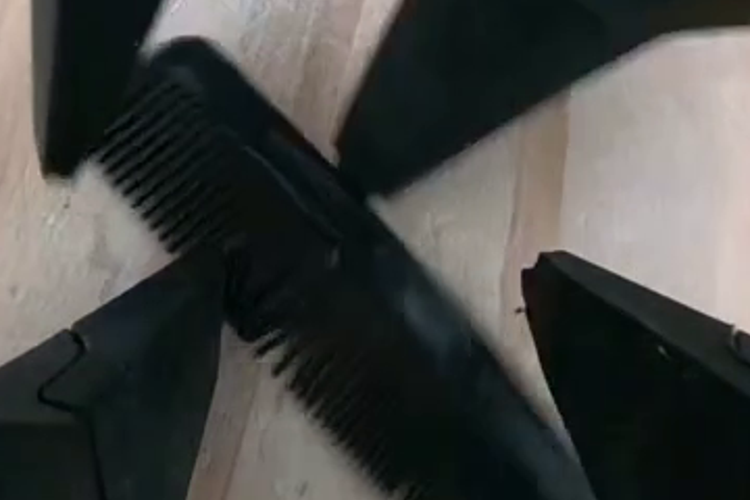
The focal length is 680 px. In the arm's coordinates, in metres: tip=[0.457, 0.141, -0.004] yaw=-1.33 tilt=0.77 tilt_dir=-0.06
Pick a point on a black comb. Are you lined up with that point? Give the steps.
Black comb: at (338, 307)
Spot straight below the gripper: (371, 272)
Offset right in the picture: about -0.008 m
Offset up in the picture: about -0.007 m
Picture right, in the arm's axes = (cos(yaw), sin(yaw)) = (cos(-1.33), sin(-1.33)) = (0.238, -0.971)
Picture up, in the arm's axes = (-sin(yaw), cos(yaw)) = (0.971, 0.238)
Move = offset right * picture right + offset up * picture up = -0.008 * (0.238, -0.971) + (-0.007) * (0.971, 0.238) = (-0.009, 0.006) m
Goal = tip + move = (0.457, 0.141) + (-0.009, 0.006) = (0.448, 0.147) m
Length of the move = sqrt((-0.009)^2 + 0.006^2) = 0.011 m
Lined up (within 0.02 m)? 0.011 < 0.02, so yes
